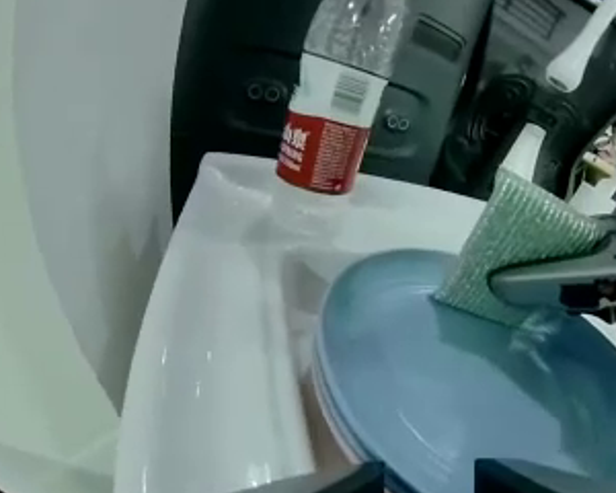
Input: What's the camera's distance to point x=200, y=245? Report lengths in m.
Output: about 0.208 m
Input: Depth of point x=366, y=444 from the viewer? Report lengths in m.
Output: about 0.103 m
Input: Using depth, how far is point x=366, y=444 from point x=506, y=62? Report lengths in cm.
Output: about 93.9 cm
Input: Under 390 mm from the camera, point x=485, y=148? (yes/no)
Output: no
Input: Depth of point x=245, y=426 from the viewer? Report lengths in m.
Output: about 0.118 m
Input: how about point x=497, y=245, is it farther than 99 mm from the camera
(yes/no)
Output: yes
